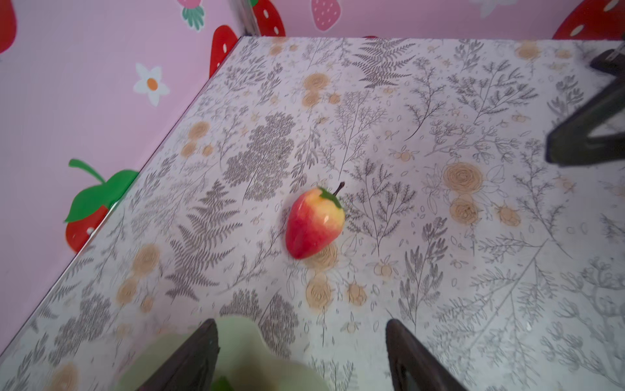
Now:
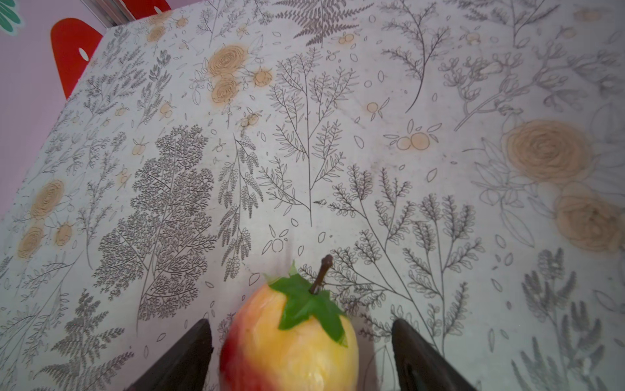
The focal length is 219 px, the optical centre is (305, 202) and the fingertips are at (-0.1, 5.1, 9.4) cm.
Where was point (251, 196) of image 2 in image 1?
[312, 159]
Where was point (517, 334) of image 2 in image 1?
[412, 243]
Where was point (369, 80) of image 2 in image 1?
[392, 118]
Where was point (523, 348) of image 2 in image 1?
[412, 248]
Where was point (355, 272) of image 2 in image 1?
[352, 204]
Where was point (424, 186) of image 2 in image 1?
[398, 177]
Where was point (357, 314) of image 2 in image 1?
[348, 220]
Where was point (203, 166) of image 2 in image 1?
[289, 137]
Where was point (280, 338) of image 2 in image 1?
[318, 199]
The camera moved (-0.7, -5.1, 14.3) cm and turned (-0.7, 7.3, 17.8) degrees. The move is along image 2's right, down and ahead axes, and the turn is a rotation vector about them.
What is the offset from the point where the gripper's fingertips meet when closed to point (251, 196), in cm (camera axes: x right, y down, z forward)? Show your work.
Same point in image 1: (312, 159)
Lens distortion: small, but non-square pixels can throw off triangulation
Depth ≈ 16.0 cm
Right of the camera = (x − centre x) × depth ÷ focal length = (251 − 305) × 16.0 ÷ 219 = -3.9 cm
Down from the camera = (y − centre y) × depth ÷ focal length = (196 − 202) × 16.0 ÷ 219 = -0.4 cm
Offset = (right, down, depth) − fingertips = (-3.9, -0.4, 16.0) − (-0.1, 5.1, 9.4) = (-3.8, -5.5, 6.6) cm
Would the fingertips close on that exact spot? no
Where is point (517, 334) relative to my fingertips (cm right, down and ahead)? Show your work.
Same point in image 1: (412, 243)
Lens distortion: small
With the camera's turn undone = (412, 243) rotated by (0.7, -7.3, -17.8) degrees = (386, 210)
Disparity in x = 386 − 517 = -131 px
Pixels from centre = 386 − 305 = 81 px
Depth = (focal length × move right − pixels from centre × move ahead) ÷ disparity = (219 × (-0.7) − 81 × 14.3) ÷ (-131) = (-153.3 − 1158.3) ÷ (-131) = -1311.6 ÷ (-131) = 10.0 cm
Right of the camera ≈ 9.7 cm
Down from the camera ≈ 5.6 cm
Offset = (right, down, depth) − fingertips = (9.7, 5.6, 10.0) − (-0.1, 5.1, 9.4) = (9.8, 0.5, 0.6) cm
Would the fingertips close on that exact spot? no
